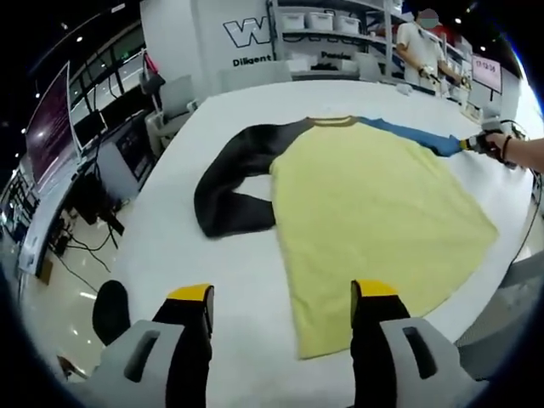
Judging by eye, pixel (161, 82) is 60.9 in from the camera.
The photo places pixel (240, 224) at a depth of 8.3 in.
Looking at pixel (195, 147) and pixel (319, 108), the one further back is pixel (319, 108).
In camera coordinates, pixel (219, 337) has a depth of 5.0 in.
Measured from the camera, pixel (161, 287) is 6.5 in away.
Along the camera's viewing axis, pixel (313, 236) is 7.5 in out.
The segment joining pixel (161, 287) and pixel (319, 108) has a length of 22.0 in.
